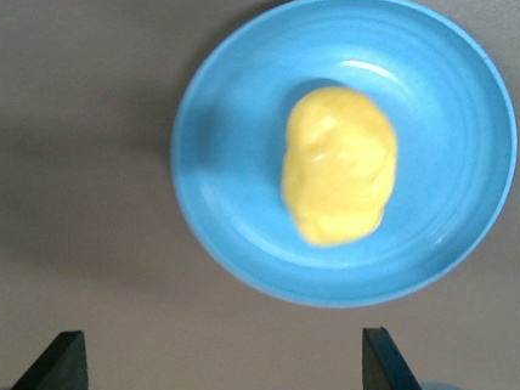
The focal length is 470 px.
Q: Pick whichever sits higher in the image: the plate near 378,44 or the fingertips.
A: the plate near 378,44
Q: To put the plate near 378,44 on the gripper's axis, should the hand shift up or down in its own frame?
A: up
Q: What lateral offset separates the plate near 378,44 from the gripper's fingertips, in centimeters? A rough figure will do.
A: right: 8 centimeters
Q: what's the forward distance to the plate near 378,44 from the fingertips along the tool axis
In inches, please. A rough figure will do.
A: 5 inches
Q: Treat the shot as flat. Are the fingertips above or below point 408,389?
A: above
